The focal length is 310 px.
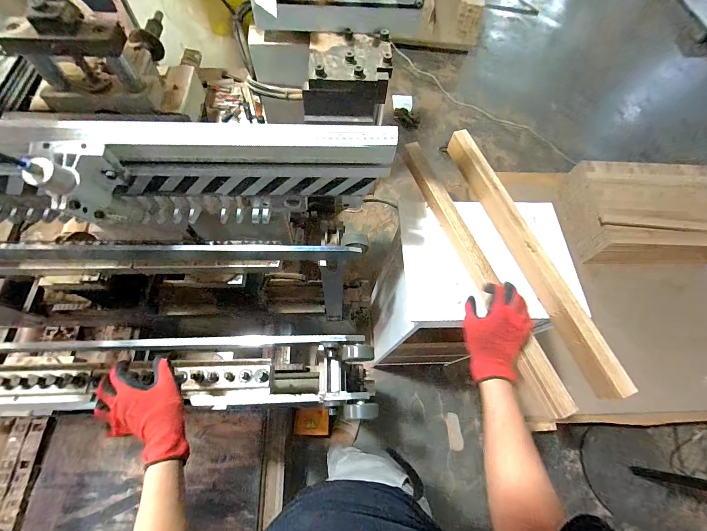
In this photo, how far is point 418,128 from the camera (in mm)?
2081

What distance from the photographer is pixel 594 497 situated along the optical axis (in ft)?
4.099

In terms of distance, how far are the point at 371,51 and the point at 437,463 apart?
139.3 cm

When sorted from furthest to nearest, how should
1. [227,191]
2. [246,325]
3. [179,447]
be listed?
[246,325] > [227,191] > [179,447]

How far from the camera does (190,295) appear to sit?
103.8cm

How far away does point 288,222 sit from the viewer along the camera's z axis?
114.4 centimetres

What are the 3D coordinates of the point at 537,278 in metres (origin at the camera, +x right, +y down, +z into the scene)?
(0.389, 0.028, 0.664)

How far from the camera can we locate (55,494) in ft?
2.990

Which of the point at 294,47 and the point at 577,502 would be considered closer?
the point at 294,47

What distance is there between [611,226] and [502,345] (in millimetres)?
1274

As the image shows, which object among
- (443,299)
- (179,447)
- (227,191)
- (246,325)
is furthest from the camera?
(246,325)

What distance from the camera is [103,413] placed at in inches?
18.53

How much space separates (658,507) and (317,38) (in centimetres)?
183.0

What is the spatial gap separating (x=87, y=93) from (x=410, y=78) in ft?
6.513

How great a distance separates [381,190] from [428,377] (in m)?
1.049

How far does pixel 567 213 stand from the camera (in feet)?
5.101

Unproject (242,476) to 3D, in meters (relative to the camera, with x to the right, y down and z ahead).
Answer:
(-0.341, 0.647, 0.966)

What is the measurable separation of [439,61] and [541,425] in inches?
95.83

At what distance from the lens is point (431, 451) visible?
1277 mm

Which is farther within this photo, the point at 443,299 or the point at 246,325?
the point at 246,325

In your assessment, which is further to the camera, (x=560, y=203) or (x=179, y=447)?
(x=560, y=203)

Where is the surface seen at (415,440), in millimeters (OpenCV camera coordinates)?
(259, 727, 1309)

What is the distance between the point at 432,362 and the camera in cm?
130.8
